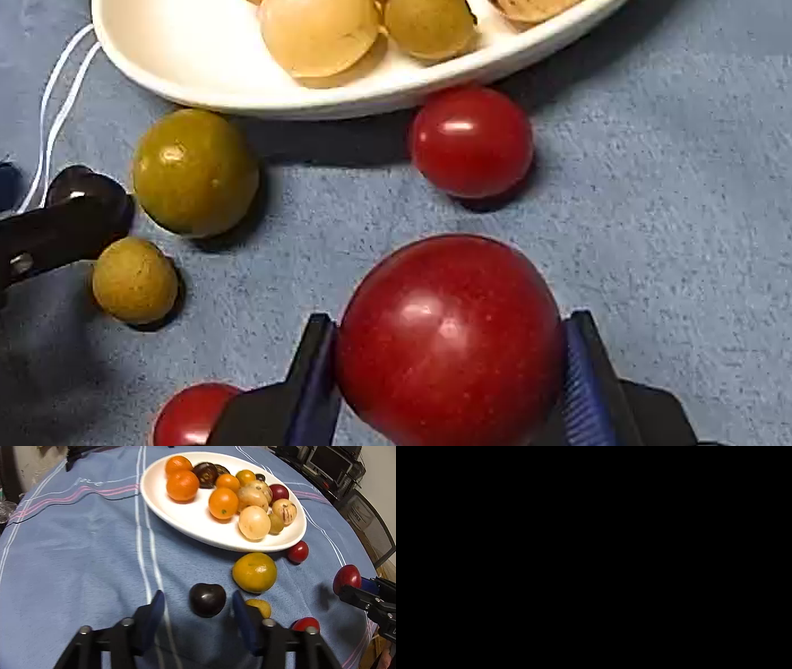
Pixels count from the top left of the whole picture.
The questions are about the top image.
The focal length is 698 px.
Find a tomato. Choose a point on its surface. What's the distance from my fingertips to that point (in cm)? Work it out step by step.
Where the fingertips would meet: at (460, 349), depth: about 12.9 cm
Tomato: at (469, 143), depth: about 17.7 cm
Forward = object depth - fingertip depth = 17.7 - 12.9 = 4.8 cm
Right of the fingertips: about 0.3 cm
Down from the fingertips: about -4.0 cm
Distance = sqrt(forward^2 + right^2 + down^2) = sqrt(4.8^2 + 0.3^2 + (-4.0)^2) = 6.3 cm
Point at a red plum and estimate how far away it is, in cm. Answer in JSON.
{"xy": [447, 351], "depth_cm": 10.3}
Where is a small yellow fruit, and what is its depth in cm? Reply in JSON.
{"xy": [136, 280], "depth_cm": 17.9}
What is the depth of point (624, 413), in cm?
9.0
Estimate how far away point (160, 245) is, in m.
0.207
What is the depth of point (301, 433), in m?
0.090
